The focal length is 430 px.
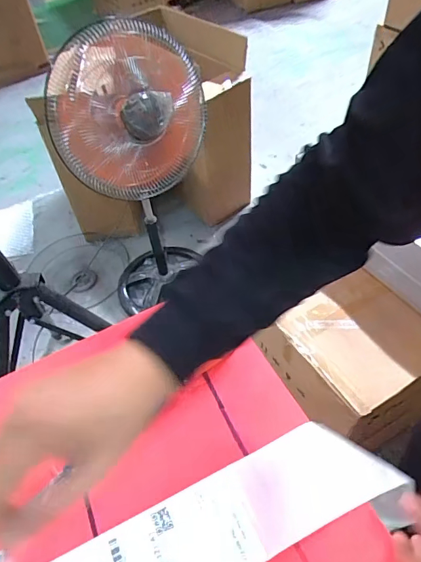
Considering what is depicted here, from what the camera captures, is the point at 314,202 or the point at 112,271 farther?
the point at 112,271

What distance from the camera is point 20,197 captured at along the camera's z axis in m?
2.09

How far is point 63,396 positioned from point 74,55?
3.655 ft

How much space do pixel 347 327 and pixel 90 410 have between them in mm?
746

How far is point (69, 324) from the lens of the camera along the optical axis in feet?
2.84

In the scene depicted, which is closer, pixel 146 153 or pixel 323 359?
pixel 323 359

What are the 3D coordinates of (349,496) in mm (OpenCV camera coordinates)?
(153, 236, 467)

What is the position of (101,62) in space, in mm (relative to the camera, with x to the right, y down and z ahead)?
(-283, -568, 1110)

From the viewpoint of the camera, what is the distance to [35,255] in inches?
74.62

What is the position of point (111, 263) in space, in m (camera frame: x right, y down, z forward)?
(-0.425, -0.075, 1.833)

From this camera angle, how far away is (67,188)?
1.70 meters

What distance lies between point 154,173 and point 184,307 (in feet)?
2.95

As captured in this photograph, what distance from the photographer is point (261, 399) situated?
0.56 metres

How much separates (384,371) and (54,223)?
1638 mm

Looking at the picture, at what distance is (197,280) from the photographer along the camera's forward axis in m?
0.34

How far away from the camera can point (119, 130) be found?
1.03 m

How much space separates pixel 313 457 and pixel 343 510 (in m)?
0.06

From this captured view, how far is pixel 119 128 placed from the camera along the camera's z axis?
102.5 cm

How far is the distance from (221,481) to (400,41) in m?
0.46

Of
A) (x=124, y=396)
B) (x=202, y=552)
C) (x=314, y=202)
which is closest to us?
(x=124, y=396)

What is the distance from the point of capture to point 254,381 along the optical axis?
566mm

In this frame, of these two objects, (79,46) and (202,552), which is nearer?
(202,552)

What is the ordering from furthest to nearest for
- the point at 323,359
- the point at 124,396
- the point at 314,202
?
the point at 323,359
the point at 314,202
the point at 124,396
